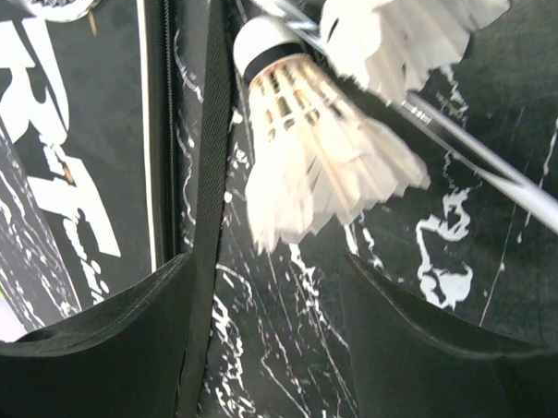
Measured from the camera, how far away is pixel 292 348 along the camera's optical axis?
0.257 m

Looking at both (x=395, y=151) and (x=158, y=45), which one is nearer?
(x=395, y=151)

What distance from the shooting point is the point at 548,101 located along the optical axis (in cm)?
12.4

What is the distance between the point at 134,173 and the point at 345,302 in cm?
16.6

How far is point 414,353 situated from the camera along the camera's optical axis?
2.84 inches

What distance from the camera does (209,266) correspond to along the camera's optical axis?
26.5 centimetres

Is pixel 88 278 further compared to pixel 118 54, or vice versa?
pixel 88 278

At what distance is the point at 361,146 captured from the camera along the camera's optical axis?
4.50 inches

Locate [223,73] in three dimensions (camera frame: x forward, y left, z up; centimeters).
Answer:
(18.8, 2.6, 6.4)

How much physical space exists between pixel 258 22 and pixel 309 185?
6.7 cm

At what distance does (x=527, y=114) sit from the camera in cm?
12.8

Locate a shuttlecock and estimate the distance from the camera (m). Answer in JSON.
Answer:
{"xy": [313, 161], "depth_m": 0.117}

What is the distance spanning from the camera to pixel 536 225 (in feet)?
0.467

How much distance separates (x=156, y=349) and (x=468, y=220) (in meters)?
0.122

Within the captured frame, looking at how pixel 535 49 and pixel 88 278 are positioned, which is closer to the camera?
pixel 535 49

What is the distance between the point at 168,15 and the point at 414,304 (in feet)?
0.556

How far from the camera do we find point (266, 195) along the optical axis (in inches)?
5.22

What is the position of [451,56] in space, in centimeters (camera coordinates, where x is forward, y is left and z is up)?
(12.4, -5.3, 4.7)
